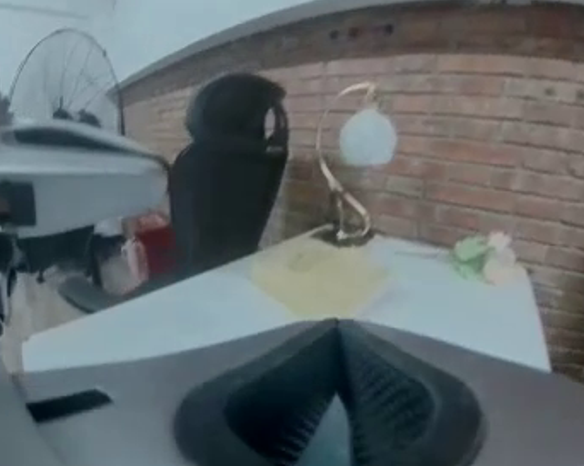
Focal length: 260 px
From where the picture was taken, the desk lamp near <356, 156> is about 53 centimetres away.
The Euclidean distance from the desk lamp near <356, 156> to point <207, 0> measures 105 centimetres.
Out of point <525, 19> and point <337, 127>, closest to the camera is point <525, 19>.
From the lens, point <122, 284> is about 199 centimetres away.
